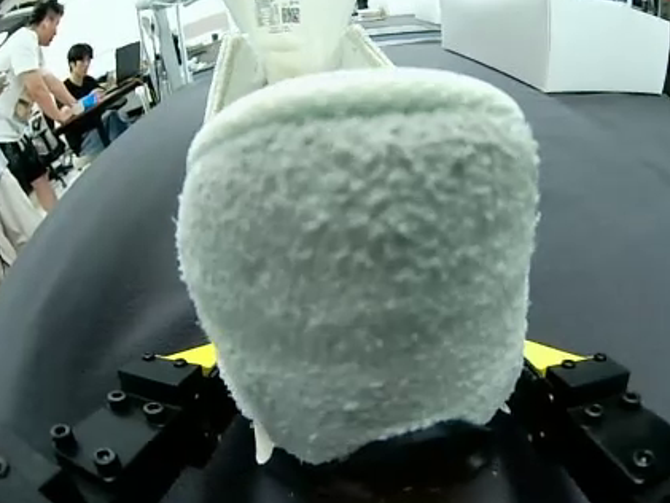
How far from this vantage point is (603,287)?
0.12 m

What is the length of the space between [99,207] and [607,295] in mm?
424

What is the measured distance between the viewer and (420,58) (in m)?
0.54

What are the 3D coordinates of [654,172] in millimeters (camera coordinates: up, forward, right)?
(60, 177, 266)

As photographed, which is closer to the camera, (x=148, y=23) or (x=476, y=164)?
(x=476, y=164)

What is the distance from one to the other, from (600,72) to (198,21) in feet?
15.77

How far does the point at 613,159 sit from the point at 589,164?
0.107 feet

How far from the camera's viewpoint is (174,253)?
205 mm

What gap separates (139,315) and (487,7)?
0.58 meters

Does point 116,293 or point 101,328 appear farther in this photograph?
point 116,293

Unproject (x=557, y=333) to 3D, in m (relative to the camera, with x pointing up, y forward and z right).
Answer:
(-0.037, 0.117, 0.093)

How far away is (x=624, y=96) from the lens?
1.027ft

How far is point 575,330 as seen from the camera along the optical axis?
0.11m

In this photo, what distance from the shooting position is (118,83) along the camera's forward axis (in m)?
1.63

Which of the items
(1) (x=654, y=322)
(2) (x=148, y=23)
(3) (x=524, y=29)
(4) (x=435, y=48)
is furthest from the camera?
(2) (x=148, y=23)

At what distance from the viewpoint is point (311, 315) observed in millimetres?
53

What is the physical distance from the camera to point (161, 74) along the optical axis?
167.5 cm

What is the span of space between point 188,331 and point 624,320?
21.0cm

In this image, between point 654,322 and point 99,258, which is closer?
point 654,322

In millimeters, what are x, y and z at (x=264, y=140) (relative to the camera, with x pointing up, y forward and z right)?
(15, 45, -10)

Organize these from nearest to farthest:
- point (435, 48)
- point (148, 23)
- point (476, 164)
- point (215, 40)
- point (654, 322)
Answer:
point (476, 164)
point (654, 322)
point (435, 48)
point (148, 23)
point (215, 40)

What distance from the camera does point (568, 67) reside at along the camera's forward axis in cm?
30.3

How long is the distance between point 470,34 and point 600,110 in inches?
11.79
